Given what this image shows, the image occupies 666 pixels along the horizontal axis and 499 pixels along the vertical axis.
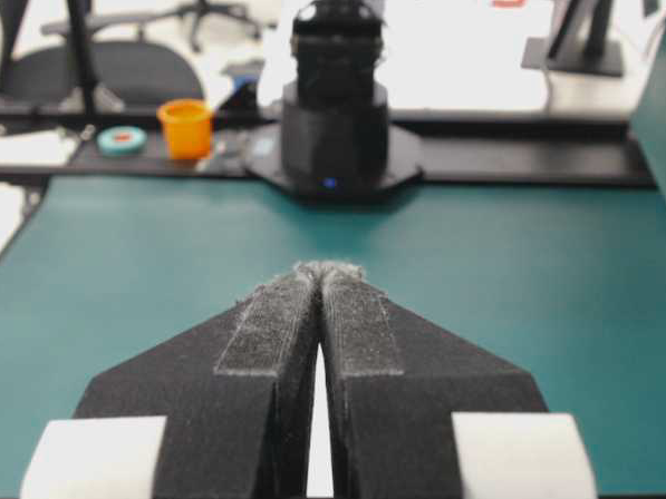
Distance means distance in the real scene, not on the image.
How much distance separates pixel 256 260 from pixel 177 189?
0.472 ft

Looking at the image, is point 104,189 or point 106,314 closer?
point 106,314

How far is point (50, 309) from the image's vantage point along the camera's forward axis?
0.513m

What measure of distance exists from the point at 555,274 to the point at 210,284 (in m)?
0.267

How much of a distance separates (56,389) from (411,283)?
0.260 m

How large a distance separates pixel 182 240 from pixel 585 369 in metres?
0.325

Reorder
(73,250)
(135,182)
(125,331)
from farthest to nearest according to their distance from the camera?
(135,182) → (73,250) → (125,331)

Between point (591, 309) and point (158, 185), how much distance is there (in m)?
0.395

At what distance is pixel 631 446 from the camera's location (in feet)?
1.360

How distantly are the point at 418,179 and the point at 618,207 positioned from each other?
18.4 centimetres

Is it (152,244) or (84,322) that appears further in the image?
(152,244)

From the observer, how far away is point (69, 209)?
63.4 cm

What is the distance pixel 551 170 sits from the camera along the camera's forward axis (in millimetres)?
704

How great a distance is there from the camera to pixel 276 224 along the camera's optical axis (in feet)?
2.036

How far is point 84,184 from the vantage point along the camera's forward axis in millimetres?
675

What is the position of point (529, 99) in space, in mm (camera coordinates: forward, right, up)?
(865, 233, 178)

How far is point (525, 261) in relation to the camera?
583mm

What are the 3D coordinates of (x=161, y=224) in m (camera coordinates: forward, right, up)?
(0.616, -0.146, 0.021)

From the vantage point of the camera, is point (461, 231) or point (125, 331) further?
point (461, 231)

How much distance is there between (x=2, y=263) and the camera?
0.562 meters

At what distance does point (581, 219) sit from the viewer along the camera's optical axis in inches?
25.30

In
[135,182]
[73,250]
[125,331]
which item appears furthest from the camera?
[135,182]

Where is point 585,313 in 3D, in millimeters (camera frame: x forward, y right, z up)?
(524, 182, -46)
